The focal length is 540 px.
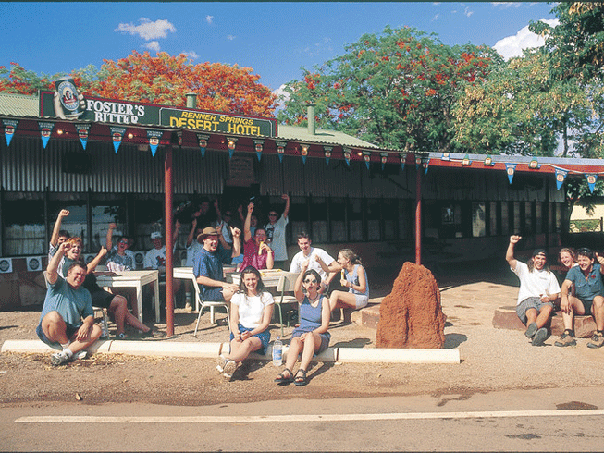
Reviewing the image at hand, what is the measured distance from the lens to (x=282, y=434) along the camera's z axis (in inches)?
171

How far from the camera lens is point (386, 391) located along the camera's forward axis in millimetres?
5651

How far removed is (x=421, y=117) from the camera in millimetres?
25012

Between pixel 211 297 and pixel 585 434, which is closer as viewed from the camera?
pixel 585 434

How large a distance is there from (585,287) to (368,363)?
3524 millimetres

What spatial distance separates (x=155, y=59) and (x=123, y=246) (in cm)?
2231

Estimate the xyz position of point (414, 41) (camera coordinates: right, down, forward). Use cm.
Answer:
(522, -857, 2482)

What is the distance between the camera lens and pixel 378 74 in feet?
79.7

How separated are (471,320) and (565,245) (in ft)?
41.5

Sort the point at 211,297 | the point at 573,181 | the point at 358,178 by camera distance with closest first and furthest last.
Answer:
the point at 211,297 → the point at 358,178 → the point at 573,181

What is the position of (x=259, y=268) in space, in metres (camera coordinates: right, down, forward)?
(-0.72, 0.71, 9.20)

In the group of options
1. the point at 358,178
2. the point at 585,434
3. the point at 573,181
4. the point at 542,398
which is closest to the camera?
the point at 585,434

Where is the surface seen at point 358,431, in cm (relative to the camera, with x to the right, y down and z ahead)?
(46, 168, 441)

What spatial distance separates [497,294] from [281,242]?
16.4ft

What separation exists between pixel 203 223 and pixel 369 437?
842cm

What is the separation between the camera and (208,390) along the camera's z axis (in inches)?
225

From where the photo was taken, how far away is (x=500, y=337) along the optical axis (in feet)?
25.4

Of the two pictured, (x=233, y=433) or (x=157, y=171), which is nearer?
(x=233, y=433)

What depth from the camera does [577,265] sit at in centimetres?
771

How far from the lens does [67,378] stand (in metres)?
6.08

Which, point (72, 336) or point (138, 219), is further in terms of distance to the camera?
point (138, 219)

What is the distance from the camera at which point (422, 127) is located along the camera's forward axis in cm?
2537

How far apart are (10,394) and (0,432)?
119cm
